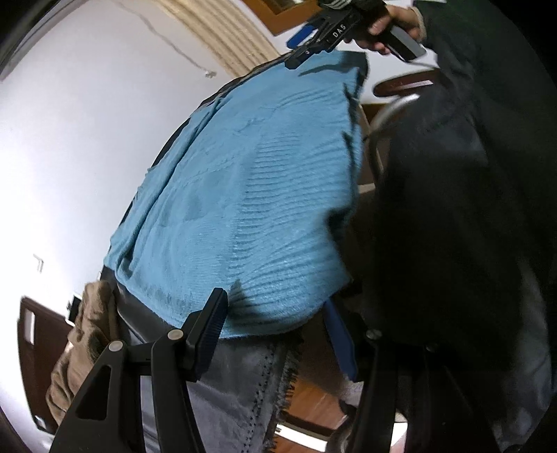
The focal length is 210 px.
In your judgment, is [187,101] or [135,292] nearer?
[135,292]

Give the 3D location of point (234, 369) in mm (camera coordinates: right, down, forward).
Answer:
(-24, 82, 112)

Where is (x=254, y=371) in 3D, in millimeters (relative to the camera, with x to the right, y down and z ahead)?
(-11, 77, 104)

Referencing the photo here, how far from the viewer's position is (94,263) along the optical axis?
2.939 feet

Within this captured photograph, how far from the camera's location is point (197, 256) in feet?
0.59

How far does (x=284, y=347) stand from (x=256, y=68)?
2.476ft

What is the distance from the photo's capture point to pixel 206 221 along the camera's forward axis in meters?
0.20

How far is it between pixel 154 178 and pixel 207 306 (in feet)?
1.46

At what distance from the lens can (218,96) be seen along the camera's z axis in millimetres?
631

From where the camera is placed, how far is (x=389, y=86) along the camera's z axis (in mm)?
232

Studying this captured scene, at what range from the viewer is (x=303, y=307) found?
102 millimetres

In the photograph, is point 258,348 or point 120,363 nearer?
point 120,363

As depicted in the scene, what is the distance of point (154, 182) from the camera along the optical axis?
0.41 meters

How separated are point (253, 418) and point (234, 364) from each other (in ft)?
0.12

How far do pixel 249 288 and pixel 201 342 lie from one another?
0.159ft

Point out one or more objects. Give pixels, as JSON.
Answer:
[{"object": "brown garment", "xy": [83, 342]}]

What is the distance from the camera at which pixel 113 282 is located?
321 millimetres

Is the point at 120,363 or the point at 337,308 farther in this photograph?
the point at 337,308
